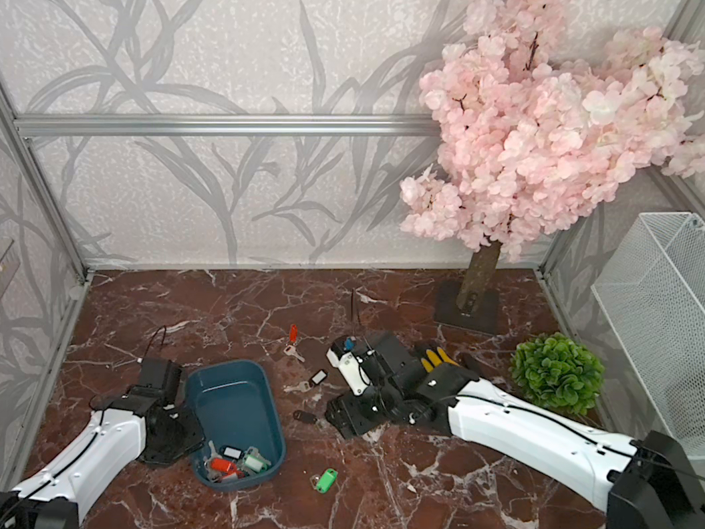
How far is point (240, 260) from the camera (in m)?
1.263
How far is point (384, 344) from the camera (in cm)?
65.1
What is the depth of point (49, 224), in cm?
111.8
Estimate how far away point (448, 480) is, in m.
0.895
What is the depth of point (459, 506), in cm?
86.2
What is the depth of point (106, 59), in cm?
88.5
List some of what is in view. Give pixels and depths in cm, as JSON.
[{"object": "green key tag with key", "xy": [324, 483], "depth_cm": 88.8}, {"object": "pink blossom artificial tree", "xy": [537, 119], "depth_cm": 62.9}, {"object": "green artificial plant ball", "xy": [558, 366], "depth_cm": 87.7}]
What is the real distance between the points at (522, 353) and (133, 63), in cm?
90.0
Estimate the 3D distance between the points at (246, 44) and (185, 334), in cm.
59.4
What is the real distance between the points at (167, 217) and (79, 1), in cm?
45.8
